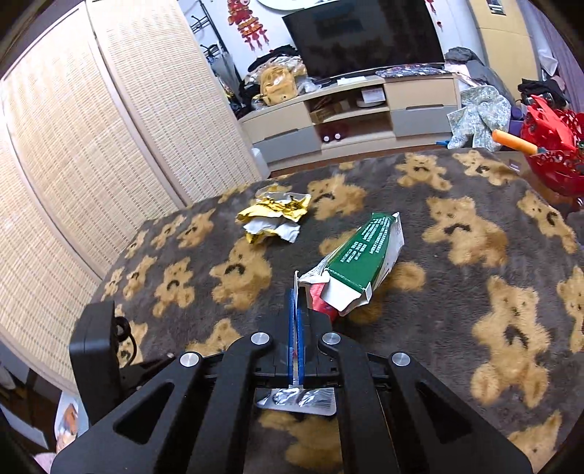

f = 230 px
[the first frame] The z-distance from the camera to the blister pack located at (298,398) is 15.2 centimeters.
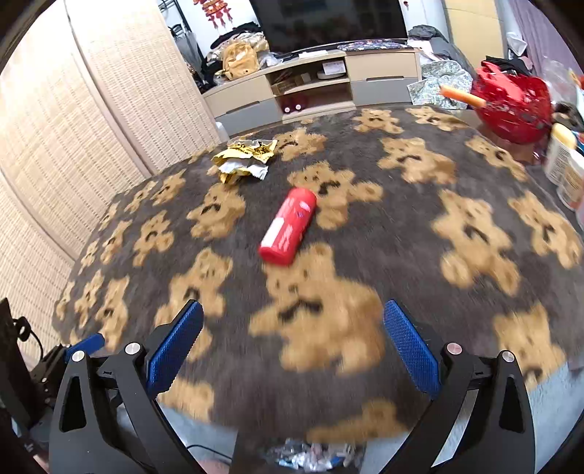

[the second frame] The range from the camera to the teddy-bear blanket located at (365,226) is 22.4 centimeters.
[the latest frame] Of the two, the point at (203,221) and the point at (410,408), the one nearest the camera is the point at (410,408).
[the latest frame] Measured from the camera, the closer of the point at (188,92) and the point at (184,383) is the point at (184,383).
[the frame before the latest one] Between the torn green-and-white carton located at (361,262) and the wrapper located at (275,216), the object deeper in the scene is the wrapper.
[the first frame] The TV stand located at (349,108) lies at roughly 127.1 centimeters from the camera.
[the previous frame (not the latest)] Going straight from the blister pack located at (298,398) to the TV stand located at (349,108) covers 154.8 centimeters.
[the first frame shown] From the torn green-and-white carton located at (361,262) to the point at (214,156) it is 92.8 centimeters.
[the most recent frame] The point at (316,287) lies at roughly 19.8 centimeters from the camera.
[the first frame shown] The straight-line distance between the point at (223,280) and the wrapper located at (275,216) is 11.8 centimeters.
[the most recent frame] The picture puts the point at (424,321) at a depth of 14.6 centimeters.
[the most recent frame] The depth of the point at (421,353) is 6.6 centimeters.
